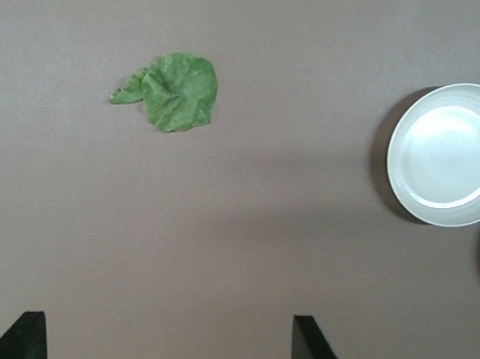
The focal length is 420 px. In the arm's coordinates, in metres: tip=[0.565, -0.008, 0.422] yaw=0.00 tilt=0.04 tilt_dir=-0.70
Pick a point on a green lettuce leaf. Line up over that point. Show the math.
Green lettuce leaf: at (175, 87)
Going straight down, the gripper lands at: (180, 188)
Error right in the image ≈ -0.005 m
Error up in the image ≈ 0.138 m
Image right, in the arm's axes = (cos(yaw), sin(yaw)) = (cos(0.00), sin(0.00)) = (1.000, 0.000)
Image up, in the arm's axes = (-sin(yaw), cos(yaw)) = (0.000, 1.000)
Move = error right × image right + error up × image up = -0.005 × (1.000, 0.000) + 0.138 × (0.000, 1.000) = (-0.005, 0.138) m
Target = tip + move = (0.565, -0.008) + (-0.005, 0.138) = (0.560, 0.130) m
Distance to move = √((-0.005)² + 0.138²) = 0.138 m
Lined up before the move (within 0.02 m)? 0.138 ≥ 0.02, so no
